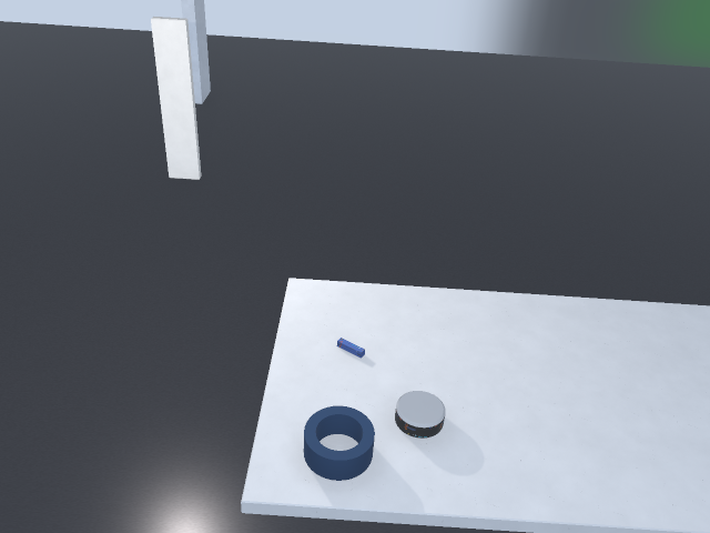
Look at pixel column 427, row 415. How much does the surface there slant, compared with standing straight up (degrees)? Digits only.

90

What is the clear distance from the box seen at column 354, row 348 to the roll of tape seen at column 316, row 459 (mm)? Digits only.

175

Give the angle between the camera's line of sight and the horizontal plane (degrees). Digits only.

34

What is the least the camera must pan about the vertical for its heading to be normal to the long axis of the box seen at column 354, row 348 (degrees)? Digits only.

35

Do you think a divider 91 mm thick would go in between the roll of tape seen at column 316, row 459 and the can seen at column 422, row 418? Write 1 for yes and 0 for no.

0

